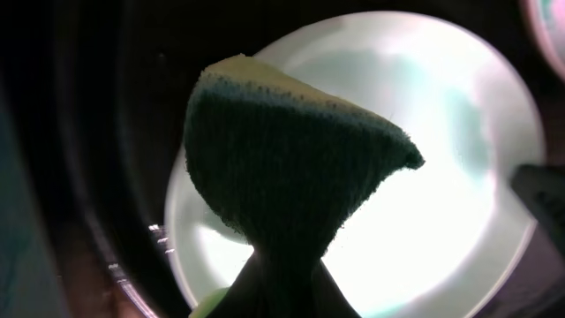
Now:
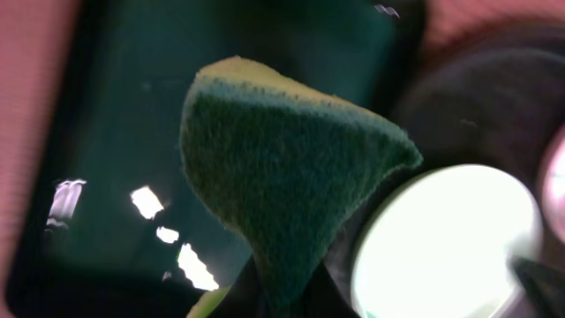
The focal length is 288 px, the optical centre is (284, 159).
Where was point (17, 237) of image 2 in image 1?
out of view
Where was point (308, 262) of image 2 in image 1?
on the gripper
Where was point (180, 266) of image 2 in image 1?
out of view
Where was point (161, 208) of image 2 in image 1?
out of view
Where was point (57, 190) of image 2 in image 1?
out of view
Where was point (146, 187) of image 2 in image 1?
out of view
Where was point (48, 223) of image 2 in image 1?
out of view
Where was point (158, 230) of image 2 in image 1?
out of view
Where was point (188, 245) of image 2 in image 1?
out of view
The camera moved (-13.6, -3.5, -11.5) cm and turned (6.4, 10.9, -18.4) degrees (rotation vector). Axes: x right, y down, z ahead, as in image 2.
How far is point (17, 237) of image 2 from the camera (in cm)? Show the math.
In image 1: out of view, so can't triangulate
Estimated depth ≈ 18.6 cm
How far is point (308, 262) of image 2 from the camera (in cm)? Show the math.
In image 1: it moves with the camera, so can't triangulate
Estimated depth ≈ 7.4 cm
